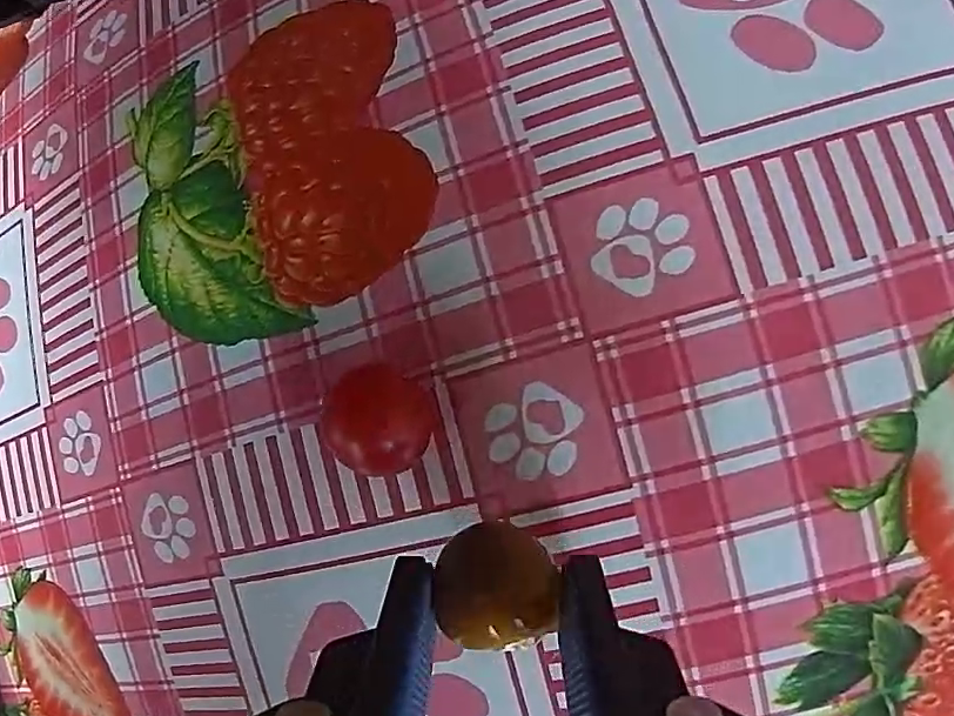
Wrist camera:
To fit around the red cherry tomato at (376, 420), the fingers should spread 2.1 centimeters.
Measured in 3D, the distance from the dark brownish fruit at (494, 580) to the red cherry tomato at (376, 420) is 3.6 centimeters.
